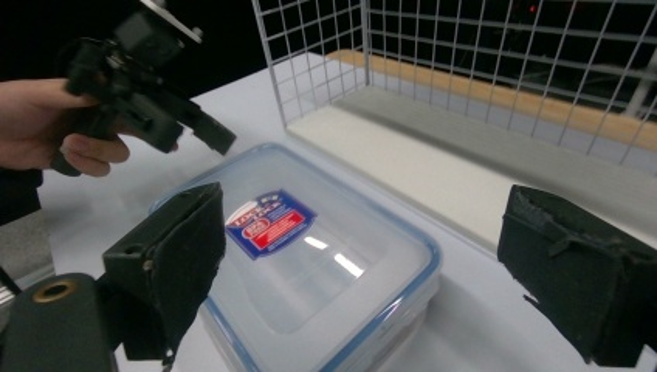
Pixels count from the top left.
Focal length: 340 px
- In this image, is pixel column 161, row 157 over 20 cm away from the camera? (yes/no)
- yes
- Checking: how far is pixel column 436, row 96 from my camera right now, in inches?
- Approximately 18.8 in.
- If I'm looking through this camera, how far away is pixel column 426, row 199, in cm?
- It's about 30.2 cm away.
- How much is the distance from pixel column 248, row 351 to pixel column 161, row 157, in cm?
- The distance is about 35.0 cm.
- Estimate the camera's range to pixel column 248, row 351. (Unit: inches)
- It's about 6.2 in away.
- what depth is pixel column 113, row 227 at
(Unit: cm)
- 34.1 cm or so.
